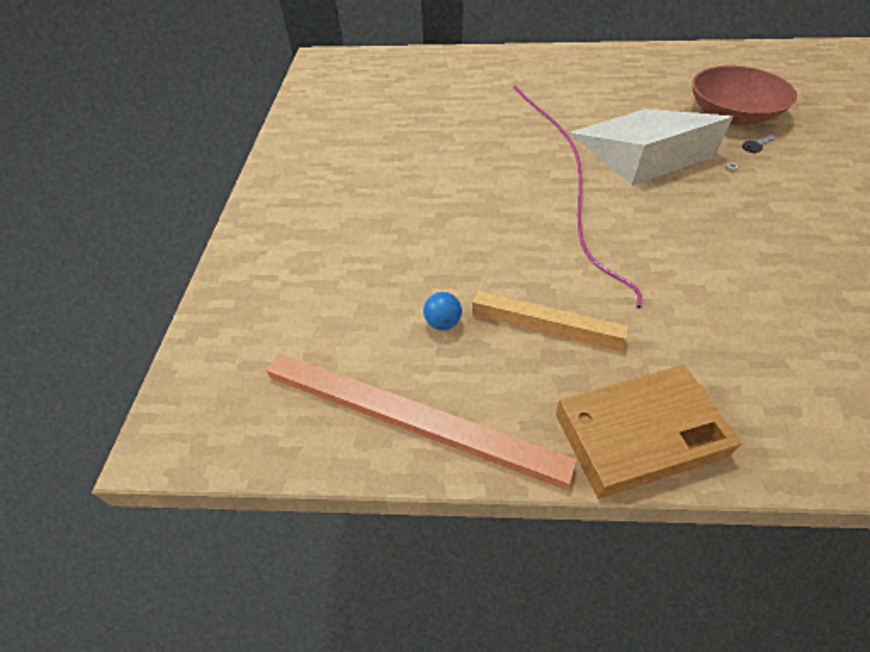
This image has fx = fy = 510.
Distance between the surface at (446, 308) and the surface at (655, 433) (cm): 17
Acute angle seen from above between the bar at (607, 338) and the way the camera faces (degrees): 68
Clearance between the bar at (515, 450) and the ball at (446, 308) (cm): 7
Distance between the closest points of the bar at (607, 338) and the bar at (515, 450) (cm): 10
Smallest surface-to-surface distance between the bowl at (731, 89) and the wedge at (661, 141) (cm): 3
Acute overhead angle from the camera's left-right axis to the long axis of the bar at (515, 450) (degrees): 23
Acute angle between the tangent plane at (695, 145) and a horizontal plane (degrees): 90
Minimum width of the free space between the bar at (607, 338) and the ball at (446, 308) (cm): 1
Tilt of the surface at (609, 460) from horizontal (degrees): 0
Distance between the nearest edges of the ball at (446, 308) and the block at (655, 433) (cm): 10
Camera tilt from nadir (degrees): 39
